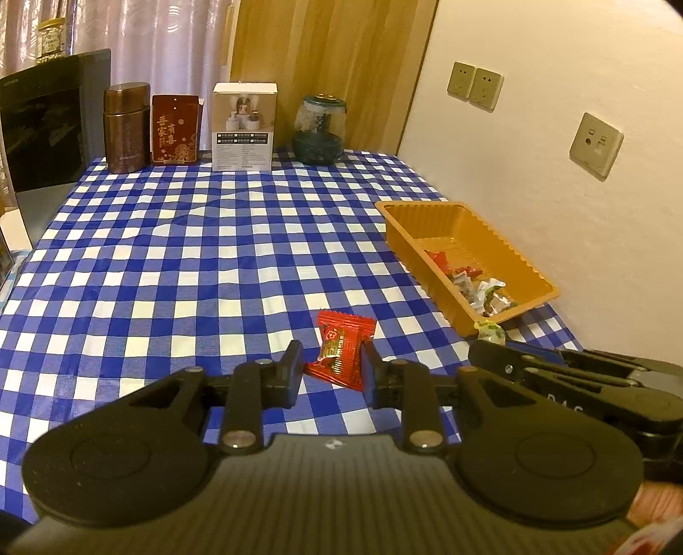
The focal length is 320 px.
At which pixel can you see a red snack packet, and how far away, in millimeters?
(339, 349), 148 millimeters

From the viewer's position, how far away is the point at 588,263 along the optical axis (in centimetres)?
40.4

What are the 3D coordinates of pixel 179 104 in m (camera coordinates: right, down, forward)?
(-0.320, -0.347, 0.551)

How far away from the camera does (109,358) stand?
271 mm

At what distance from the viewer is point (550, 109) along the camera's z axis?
42.6 centimetres

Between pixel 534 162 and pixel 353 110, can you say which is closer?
pixel 534 162

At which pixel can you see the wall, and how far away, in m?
(555,149), 0.438 m

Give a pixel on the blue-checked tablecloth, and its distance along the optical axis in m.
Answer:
(192, 255), 0.427 m

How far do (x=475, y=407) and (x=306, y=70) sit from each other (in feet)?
2.66

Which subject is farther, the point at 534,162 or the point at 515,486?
the point at 534,162

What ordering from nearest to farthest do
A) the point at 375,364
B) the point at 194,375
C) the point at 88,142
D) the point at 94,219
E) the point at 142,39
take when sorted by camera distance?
the point at 194,375, the point at 375,364, the point at 94,219, the point at 88,142, the point at 142,39

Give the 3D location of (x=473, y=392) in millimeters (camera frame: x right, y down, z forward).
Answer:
(40, 34, 78)

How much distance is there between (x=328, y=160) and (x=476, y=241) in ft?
1.31

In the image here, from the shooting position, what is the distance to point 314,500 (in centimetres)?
4.4

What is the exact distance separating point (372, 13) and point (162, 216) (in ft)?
2.27

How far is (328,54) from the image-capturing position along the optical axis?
664 mm

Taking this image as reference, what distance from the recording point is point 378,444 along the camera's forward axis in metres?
0.06

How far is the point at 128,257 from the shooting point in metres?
0.39

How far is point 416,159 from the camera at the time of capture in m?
0.84

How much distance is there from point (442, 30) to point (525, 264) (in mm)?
660
